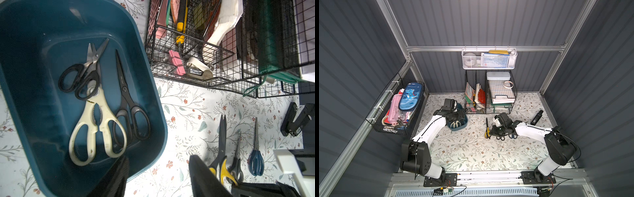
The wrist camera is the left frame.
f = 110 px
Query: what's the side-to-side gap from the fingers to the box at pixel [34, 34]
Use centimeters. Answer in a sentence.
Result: With respect to the gripper tips, the lateral displacement of the box at pixel [34, 34] is 18.2 cm left.
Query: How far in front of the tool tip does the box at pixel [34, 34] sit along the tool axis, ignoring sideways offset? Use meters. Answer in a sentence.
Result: Moving straight along its axis, the tool tip reaches the level of the box at pixel [34, 34] after 0.123 m.
